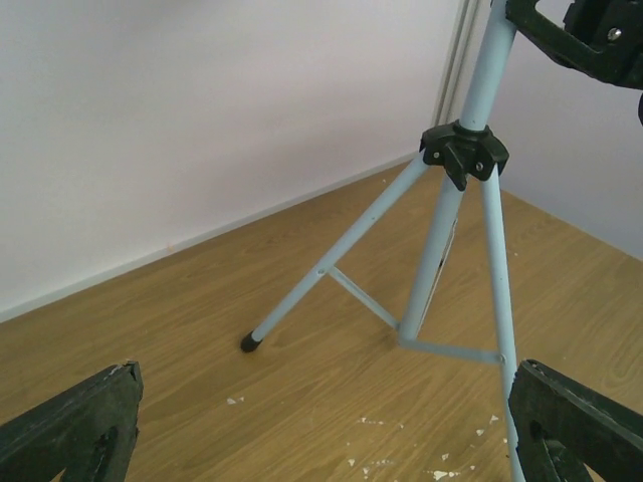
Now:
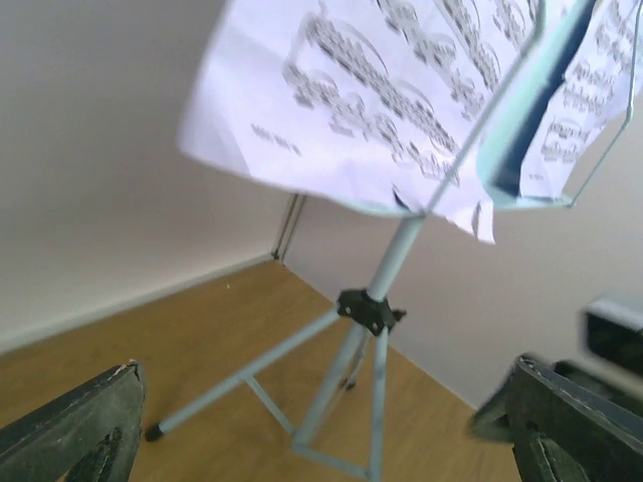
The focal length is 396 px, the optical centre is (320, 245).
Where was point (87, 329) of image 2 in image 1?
[261, 223]
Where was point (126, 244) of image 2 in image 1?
[281, 140]
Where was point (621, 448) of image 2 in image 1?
on the gripper
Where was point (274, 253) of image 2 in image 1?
hidden
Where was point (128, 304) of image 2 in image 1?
[291, 202]
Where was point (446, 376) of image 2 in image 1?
out of view
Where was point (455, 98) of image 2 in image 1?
out of view
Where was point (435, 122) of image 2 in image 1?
out of view
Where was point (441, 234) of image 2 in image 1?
out of view
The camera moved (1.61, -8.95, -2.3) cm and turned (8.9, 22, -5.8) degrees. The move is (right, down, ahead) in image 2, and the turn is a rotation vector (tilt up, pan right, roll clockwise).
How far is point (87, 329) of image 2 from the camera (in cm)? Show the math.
In image 1: (261, 223)
Lens distortion: small
Corrected for the turn = (261, 223) rotated by (-8.9, -22, 5.8) degrees = (86, 271)
Shift in y = 271 − 329 = -58 px
Pixels from centre = 271 − 245 = 26 px
Depth = (focal length × move down − pixels from centre × move ahead) ÷ shift = (396 × (-8.95) − 26 × (-2.3)) ÷ (-58) = (-3544.2 − (-59.8)) ÷ (-58) = -3484.4 ÷ (-58) = 60.1 cm
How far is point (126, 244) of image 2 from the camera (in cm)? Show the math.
In image 1: (281, 140)
Lens distortion: small
Corrected for the turn = (281, 140) rotated by (-8.9, -22, 5.8) degrees = (126, 184)
Shift in y = 184 − 244 = -60 px
Pixels from centre = 184 − 245 = -61 px
Depth = (focal length × move down − pixels from centre × move ahead) ÷ shift = (396 × (-8.95) − (-61) × (-2.3)) ÷ (-60) = (-3544.2 − 140.3) ÷ (-60) = -3684.5 ÷ (-60) = 61.4 cm
